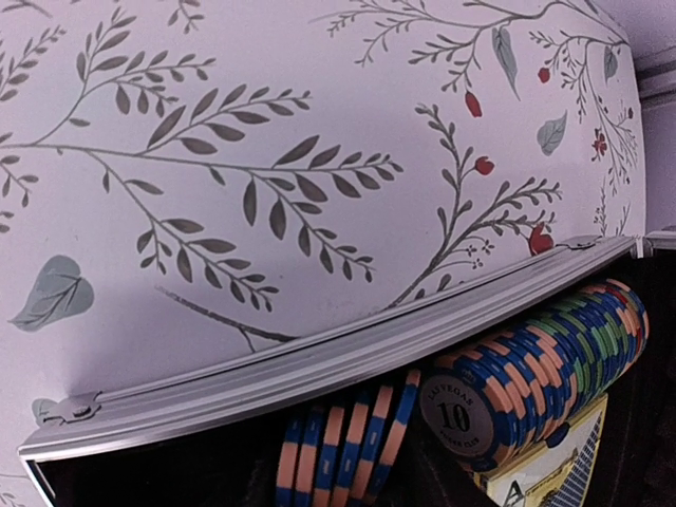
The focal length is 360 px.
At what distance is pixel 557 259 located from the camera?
115 mm

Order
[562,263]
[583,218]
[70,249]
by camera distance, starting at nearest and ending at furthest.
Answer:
1. [70,249]
2. [562,263]
3. [583,218]

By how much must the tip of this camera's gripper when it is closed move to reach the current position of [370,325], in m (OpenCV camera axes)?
(0.007, -0.031, 0.009)

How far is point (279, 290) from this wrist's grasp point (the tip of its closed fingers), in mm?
46

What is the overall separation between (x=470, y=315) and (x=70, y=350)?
0.113 meters

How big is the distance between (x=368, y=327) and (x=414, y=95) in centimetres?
7.7

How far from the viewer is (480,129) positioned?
12.0 cm

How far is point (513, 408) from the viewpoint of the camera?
0.077 metres

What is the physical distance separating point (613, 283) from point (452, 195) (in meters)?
0.069

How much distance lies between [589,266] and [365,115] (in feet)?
0.287

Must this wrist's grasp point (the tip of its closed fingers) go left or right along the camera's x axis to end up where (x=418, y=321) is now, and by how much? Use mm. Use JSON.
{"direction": "right", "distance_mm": 20}

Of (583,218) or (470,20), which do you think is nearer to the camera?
(470,20)

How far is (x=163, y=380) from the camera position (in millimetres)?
91

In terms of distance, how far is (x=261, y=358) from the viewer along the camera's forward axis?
96mm

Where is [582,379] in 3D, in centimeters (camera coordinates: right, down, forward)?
(7.1, 3.8, 8.4)

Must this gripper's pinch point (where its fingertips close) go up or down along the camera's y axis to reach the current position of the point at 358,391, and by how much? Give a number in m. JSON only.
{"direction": "up", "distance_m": 0.020}

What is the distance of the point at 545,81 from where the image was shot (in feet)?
0.432

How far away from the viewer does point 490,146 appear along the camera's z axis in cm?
12.2

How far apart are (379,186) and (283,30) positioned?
5.9 centimetres

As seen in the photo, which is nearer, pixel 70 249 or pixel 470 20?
pixel 70 249

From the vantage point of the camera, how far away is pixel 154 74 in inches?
3.44

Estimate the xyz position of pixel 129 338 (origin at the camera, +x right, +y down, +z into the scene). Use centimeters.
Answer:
(-6.0, 2.5, 8.8)

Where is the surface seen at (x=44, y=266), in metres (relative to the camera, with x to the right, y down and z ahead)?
(-0.085, 0.005, 0.080)

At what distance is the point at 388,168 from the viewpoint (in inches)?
4.31

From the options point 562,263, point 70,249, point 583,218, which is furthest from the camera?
point 583,218

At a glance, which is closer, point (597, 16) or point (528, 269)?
point (528, 269)
